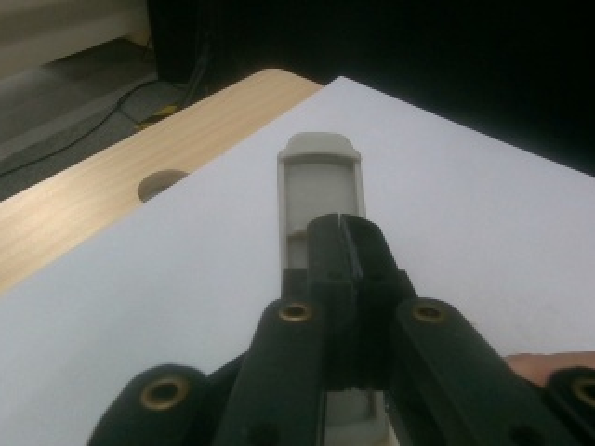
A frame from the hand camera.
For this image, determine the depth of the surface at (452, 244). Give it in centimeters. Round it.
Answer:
Maybe 30 cm.
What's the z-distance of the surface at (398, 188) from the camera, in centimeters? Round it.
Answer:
The camera is 34 cm from the surface at (398, 188).
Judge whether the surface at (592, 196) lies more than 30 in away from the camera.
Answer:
No.
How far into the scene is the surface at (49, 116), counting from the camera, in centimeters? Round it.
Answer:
Its depth is about 146 cm.
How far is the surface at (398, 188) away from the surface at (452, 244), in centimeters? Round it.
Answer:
Just about 7 cm.
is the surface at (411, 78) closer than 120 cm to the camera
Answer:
Yes.
